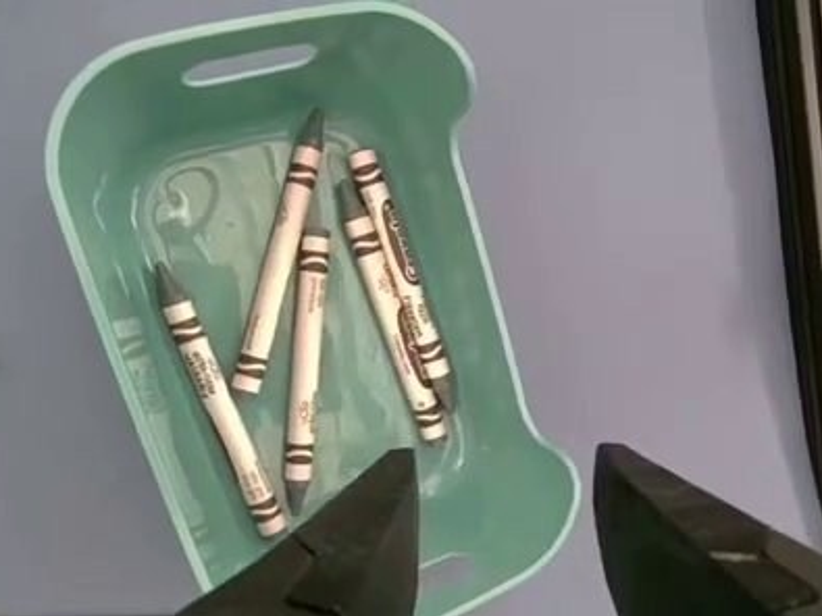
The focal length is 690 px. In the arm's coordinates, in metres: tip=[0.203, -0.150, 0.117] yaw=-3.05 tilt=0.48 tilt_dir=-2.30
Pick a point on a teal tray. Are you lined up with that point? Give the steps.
Teal tray: at (494, 502)
Spot straight below the gripper: (336, 414)
Error right in the picture ≈ 0.046 m
Error up in the picture ≈ -0.028 m
Picture right, in the arm's axes = (cos(yaw), sin(yaw)) = (cos(-3.05), sin(-3.05)) = (-0.996, -0.091)
Picture up, in the arm's axes = (-sin(yaw), cos(yaw)) = (0.091, -0.996)
Move = error right · picture right + error up · picture up = 0.046 · (-0.996, -0.091) + (-0.028) · (0.091, -0.996) = (-0.048, 0.024) m
Target = tip + move = (0.203, -0.150) + (-0.048, 0.024) = (0.155, -0.126) m
Length of the move = √((-0.048)² + 0.024²) = 0.054 m
Lined up (within 0.02 m)? 0.054 ≥ 0.02, so no
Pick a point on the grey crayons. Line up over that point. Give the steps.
Grey crayons: at (306, 315)
Spot straight below the gripper: (336, 414)
Error right in the picture ≈ -0.010 m
Error up in the picture ≈ 0.032 m
Picture right, in the arm's axes = (cos(yaw), sin(yaw)) = (cos(-3.05), sin(-3.05)) = (-0.996, -0.091)
Picture up, in the arm's axes = (-sin(yaw), cos(yaw)) = (0.091, -0.996)
Move = error right · picture right + error up · picture up = -0.010 · (-0.996, -0.091) + 0.032 · (0.091, -0.996) = (0.013, -0.031) m
Target = tip + move = (0.203, -0.150) + (0.013, -0.031) = (0.216, -0.181) m
Length of the move = √(0.013² + (-0.031)²) = 0.034 m
Lined up to begin with (within 0.02 m)? 0.034 ≥ 0.02, so no
